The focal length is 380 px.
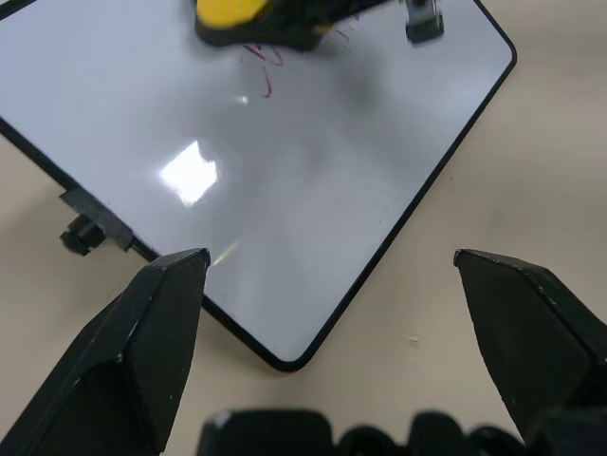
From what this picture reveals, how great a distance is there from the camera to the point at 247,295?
14.8cm

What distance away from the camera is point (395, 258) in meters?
0.197

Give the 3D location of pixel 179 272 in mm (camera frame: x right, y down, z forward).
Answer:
(-27, 9, 82)

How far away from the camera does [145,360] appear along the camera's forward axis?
6.6cm

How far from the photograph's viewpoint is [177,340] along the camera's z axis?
79mm

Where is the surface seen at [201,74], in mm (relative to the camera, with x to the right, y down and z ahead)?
(-41, -63, 151)

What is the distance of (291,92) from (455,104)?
0.344ft

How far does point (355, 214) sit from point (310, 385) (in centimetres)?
8.0

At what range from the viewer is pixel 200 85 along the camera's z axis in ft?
0.494

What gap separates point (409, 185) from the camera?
0.631ft

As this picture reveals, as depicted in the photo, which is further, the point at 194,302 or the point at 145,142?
the point at 145,142

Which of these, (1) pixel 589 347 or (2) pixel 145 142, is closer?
(1) pixel 589 347

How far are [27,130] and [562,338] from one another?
6.27 inches

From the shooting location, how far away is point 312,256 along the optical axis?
0.163 meters

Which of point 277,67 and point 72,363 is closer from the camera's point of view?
point 72,363

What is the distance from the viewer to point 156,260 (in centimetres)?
8.7

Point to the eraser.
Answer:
(232, 12)
